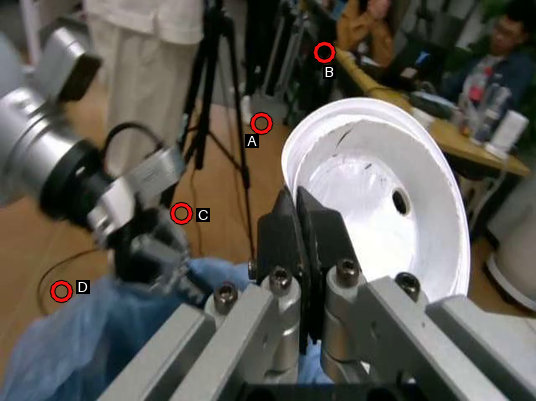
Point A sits 2.53 m from the camera.
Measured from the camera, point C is 1.54 m away.
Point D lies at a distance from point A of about 1.84 m.
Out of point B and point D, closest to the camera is point D.
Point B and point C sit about 1.30 m from each other.
